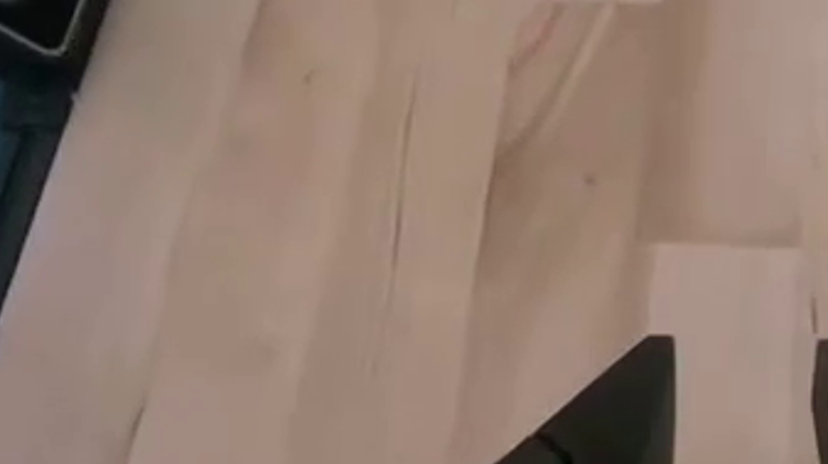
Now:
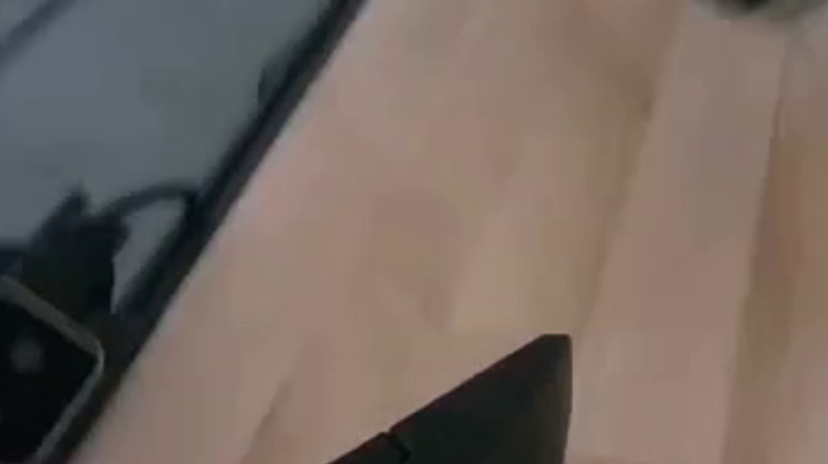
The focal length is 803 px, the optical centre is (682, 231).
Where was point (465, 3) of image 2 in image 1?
out of view
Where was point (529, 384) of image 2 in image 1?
on the gripper
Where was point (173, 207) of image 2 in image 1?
out of view
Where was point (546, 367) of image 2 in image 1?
on the gripper
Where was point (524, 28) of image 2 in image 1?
out of view
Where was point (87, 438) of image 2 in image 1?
[102, 29]
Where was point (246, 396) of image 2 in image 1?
out of view
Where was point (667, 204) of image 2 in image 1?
out of view
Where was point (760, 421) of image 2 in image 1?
out of view
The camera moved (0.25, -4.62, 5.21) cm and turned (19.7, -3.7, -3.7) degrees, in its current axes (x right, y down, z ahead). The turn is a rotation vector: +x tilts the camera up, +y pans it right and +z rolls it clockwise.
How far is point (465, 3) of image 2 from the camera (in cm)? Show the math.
In image 1: out of view, so can't triangulate
Estimated depth ≈ 35.5 cm
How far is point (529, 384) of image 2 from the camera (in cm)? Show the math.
In image 1: it moves with the camera, so can't triangulate
Estimated depth ≈ 8.8 cm
